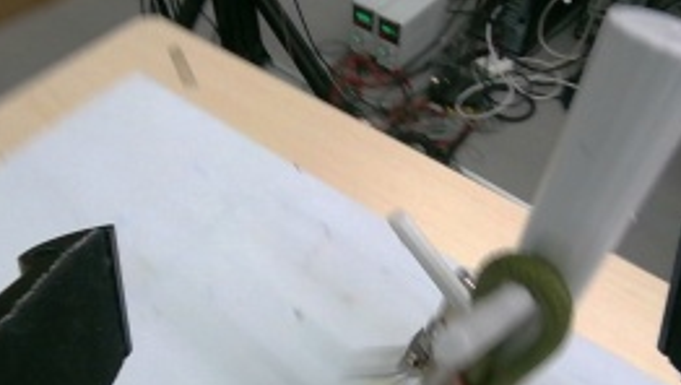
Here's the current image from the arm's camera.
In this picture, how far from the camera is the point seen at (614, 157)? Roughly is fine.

Along the camera's viewing axis, the point seen at (614, 157) is 11 cm out.

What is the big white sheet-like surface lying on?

A light wooden table.

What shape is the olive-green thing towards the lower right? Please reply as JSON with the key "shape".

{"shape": "ring"}

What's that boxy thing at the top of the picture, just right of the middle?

It's a pale electronic unit with two small green displays on its front.

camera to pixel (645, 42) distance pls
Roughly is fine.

Looking through the camera, pixel (645, 42) is about 9 cm away.

